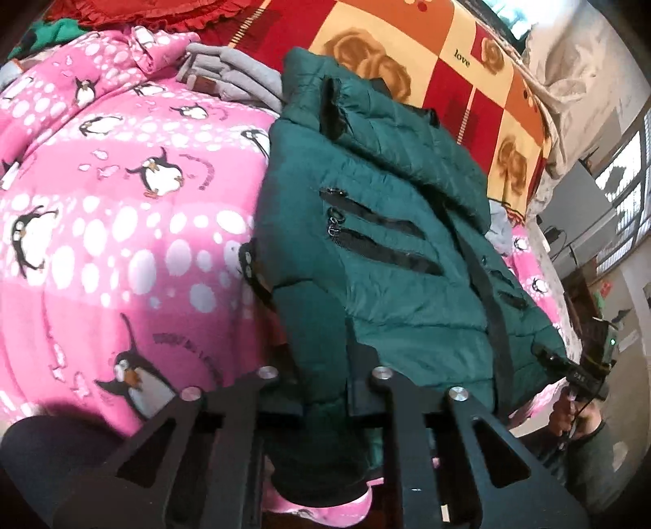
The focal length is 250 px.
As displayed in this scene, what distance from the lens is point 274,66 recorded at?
34.1cm

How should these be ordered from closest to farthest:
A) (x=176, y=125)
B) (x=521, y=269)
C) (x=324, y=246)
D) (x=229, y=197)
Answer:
1. (x=324, y=246)
2. (x=229, y=197)
3. (x=176, y=125)
4. (x=521, y=269)

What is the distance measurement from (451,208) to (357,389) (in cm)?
35.7

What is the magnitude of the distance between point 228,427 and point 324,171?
20.0 centimetres

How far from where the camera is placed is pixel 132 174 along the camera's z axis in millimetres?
135

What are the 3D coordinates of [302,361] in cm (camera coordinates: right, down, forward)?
(-0.7, 3.3, 8.4)

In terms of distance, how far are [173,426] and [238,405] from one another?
22 mm

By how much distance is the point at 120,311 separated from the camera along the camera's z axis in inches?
3.82

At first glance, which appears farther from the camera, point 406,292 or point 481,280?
point 481,280

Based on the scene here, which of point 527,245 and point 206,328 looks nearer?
point 206,328

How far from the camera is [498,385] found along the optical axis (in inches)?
6.17

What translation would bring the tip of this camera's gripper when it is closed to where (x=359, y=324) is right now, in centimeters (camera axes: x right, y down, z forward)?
(2.0, -0.3, 0.4)

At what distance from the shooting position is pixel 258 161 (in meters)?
0.196

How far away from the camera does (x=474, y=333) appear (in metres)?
0.175

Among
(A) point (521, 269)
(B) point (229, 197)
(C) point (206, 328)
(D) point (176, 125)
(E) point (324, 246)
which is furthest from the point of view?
(A) point (521, 269)

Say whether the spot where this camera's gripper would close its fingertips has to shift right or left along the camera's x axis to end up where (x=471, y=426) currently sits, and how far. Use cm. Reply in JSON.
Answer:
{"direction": "right", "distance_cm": 4.2}

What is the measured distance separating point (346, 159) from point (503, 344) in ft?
0.803

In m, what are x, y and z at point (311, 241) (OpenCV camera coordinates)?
(-0.006, -0.014, 0.133)

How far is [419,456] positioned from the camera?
4.5 centimetres

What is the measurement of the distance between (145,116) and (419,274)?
0.316 metres

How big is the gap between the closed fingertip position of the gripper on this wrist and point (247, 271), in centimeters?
5.4

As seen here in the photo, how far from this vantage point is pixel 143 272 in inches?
4.35

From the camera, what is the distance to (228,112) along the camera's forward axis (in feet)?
0.840

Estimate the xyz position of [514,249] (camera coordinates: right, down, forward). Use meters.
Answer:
(0.547, -0.052, 0.561)

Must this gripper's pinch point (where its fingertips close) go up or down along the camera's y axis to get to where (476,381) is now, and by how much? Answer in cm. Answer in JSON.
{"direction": "down", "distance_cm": 5.3}

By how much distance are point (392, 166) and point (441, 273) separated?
0.485ft
